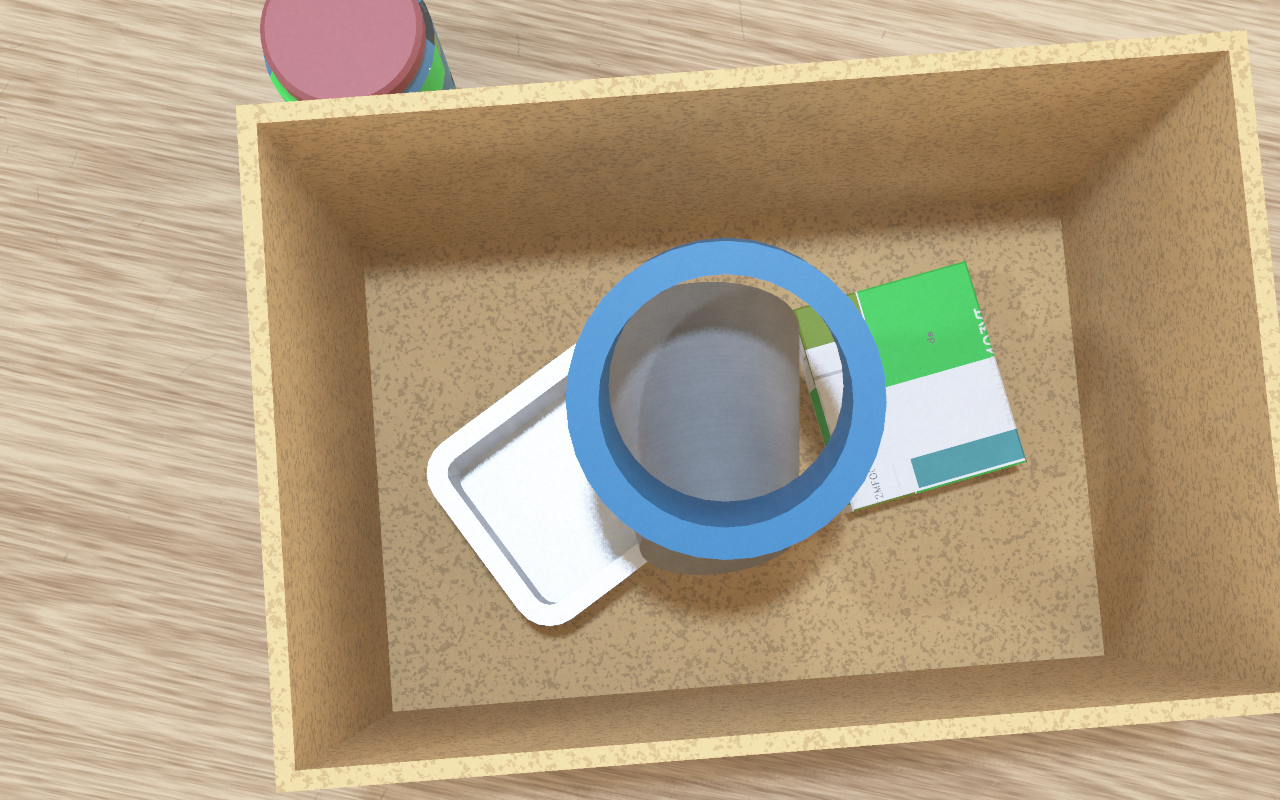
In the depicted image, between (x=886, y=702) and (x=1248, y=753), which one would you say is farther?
(x=1248, y=753)

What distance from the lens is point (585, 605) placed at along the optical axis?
68.8 cm

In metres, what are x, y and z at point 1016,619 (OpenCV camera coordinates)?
(0.153, 0.089, 0.744)

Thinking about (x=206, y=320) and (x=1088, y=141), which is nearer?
(x=1088, y=141)

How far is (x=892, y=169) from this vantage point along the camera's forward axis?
0.678m

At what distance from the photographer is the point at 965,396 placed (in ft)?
2.374

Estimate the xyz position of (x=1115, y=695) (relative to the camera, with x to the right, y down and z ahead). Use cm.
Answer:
(14.5, 9.0, 55.8)

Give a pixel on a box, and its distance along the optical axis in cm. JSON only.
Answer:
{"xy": [924, 383], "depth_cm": 72.4}

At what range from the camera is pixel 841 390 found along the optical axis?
28.49 inches

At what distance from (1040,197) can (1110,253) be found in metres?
0.074

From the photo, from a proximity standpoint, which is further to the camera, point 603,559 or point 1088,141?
point 603,559

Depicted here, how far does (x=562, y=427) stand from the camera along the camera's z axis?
74.8cm

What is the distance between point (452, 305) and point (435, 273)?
0.049 ft

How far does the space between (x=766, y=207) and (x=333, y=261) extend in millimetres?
175

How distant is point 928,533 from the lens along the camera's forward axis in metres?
0.747

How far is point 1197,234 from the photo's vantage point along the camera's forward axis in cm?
58.6

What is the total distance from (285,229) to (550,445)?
20.0 cm

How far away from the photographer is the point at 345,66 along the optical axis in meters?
0.646
